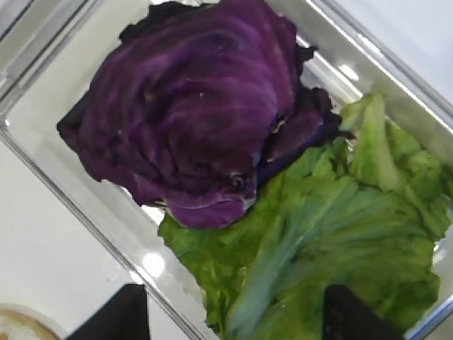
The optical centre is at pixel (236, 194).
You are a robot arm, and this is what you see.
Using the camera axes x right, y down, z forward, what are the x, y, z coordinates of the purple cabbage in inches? -0.6, -1.5, 7.6
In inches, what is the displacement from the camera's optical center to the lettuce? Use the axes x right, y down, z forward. 1.5, 0.9, 7.6
